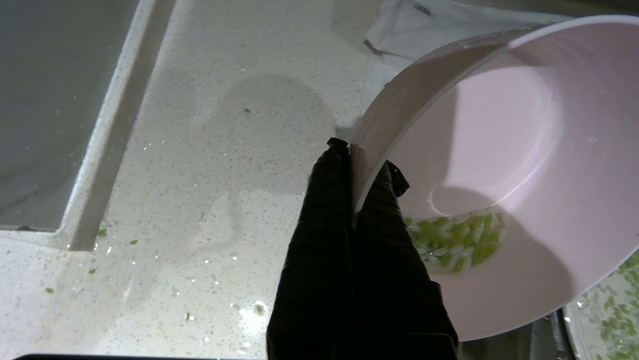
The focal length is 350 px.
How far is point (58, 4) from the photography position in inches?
11.21

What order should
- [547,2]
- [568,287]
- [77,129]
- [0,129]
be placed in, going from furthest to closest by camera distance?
[547,2] → [77,129] → [0,129] → [568,287]

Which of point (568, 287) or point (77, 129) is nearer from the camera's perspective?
point (568, 287)

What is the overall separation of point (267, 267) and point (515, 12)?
0.47 metres

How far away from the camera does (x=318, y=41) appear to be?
0.47m

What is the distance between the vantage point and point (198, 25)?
0.47 metres

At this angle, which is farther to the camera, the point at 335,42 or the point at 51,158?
the point at 335,42

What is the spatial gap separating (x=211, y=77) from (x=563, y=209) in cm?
41.0

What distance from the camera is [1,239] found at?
0.38 metres

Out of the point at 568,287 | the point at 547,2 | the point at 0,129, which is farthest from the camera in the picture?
the point at 547,2

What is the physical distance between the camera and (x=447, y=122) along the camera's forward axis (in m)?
0.16

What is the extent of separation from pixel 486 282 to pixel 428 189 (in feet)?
0.17

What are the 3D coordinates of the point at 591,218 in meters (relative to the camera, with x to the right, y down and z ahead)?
(0.123, 0.017, 0.158)

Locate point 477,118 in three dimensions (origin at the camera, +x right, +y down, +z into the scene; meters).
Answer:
(0.073, -0.028, 0.162)

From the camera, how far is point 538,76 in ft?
0.50

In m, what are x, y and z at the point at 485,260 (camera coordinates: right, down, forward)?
(0.083, 0.041, 0.175)

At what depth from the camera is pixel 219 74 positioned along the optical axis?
451mm

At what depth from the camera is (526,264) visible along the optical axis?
0.555 feet

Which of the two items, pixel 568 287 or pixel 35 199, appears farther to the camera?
pixel 35 199

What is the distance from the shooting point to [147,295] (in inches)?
14.99

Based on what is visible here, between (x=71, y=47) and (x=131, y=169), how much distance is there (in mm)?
148

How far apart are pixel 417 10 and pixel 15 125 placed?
451mm

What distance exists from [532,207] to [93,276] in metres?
0.42
